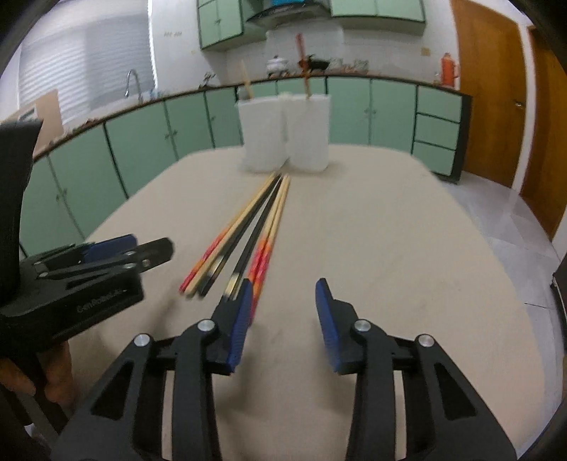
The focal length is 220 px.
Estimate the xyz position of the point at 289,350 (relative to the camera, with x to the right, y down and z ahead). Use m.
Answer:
(0.003, 0.073, 0.122)

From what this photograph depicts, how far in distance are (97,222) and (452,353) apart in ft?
5.32

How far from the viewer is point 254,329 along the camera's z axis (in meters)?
0.14

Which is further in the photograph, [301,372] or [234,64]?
[234,64]

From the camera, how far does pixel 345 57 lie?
158.1 centimetres

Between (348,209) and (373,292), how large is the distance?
4.61 inches

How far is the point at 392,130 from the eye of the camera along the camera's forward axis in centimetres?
142.5

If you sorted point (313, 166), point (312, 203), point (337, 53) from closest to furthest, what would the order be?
1. point (312, 203)
2. point (313, 166)
3. point (337, 53)

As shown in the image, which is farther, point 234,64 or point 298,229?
point 234,64

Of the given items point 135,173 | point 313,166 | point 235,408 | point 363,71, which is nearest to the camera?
point 235,408

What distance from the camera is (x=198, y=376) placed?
0.168 feet

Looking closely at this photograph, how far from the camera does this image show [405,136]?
1.40 metres

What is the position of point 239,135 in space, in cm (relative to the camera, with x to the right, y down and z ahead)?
(-47.2, -100.1, 207.9)

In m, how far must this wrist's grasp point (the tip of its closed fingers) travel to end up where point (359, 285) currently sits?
0.06

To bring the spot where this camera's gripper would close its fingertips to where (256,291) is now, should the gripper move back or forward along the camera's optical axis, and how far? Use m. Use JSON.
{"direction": "forward", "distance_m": 0.028}

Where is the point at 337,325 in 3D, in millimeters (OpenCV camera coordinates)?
(22, 38, 81)

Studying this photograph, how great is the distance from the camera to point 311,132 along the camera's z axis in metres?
0.30

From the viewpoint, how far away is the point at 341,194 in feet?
0.89

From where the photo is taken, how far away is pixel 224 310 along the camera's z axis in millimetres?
90

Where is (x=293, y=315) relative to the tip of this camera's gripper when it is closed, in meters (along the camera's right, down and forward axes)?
(0.005, 0.021, 0.013)

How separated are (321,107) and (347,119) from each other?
1.55m

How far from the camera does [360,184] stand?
292mm

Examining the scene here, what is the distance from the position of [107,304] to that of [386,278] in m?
0.18

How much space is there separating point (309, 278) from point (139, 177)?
154.6 cm

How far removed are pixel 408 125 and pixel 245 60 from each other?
6.698 feet

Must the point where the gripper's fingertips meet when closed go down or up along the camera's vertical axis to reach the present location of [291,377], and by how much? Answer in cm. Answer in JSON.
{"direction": "down", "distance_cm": 4.8}

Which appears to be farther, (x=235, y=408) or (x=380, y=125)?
(x=380, y=125)
